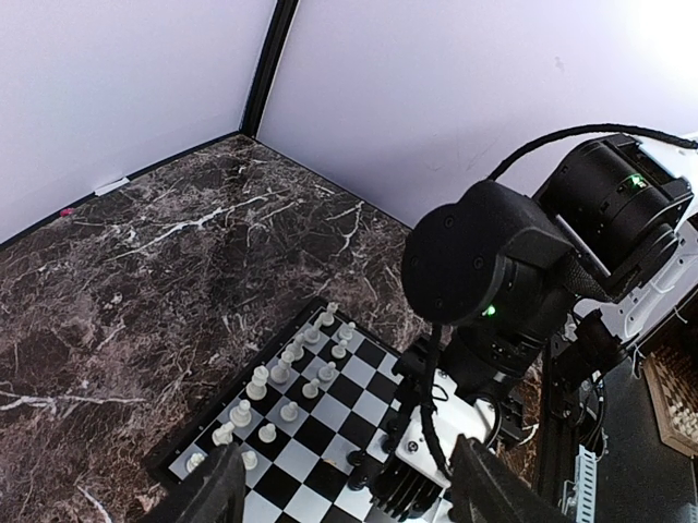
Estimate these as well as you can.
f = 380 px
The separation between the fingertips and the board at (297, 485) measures 24 centimetres.
